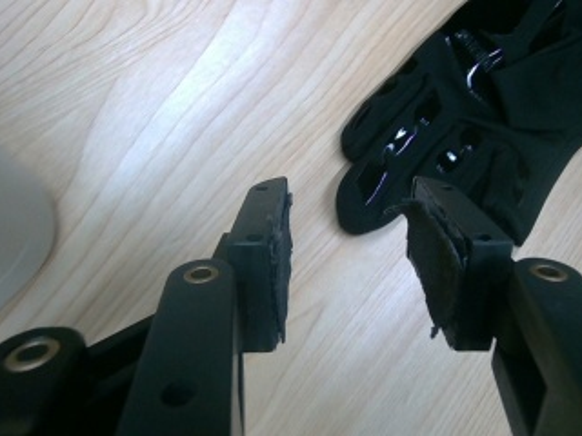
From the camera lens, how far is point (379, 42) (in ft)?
0.665

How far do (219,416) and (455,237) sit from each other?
0.057 meters

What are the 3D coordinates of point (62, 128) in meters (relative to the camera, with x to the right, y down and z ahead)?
(-0.096, -0.038, 0.175)

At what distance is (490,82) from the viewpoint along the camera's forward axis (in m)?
0.192

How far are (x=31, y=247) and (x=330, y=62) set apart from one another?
15.1cm

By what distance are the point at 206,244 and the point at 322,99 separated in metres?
0.089

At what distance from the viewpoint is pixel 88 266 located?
164 mm

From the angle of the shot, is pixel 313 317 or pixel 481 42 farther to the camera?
pixel 481 42

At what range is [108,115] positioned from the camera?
0.178 m

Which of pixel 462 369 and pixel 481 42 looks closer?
pixel 462 369

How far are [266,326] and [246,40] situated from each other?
0.154 m

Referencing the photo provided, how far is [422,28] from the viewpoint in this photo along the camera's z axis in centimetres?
20.8

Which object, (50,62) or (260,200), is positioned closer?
(260,200)

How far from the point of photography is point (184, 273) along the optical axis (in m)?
0.078

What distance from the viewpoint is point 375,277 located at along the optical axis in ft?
0.581

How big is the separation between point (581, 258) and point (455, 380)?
95 millimetres

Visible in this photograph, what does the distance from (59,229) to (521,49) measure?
234 mm

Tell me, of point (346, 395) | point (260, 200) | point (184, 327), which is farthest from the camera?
point (346, 395)

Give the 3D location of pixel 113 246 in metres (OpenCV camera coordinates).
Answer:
(-0.072, 0.011, 0.167)

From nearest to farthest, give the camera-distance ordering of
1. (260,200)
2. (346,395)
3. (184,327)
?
(184,327) < (260,200) < (346,395)

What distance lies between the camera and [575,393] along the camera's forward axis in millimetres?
48

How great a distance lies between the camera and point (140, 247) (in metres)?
0.168

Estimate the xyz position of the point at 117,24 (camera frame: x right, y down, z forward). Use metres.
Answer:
(-0.079, -0.089, 0.187)
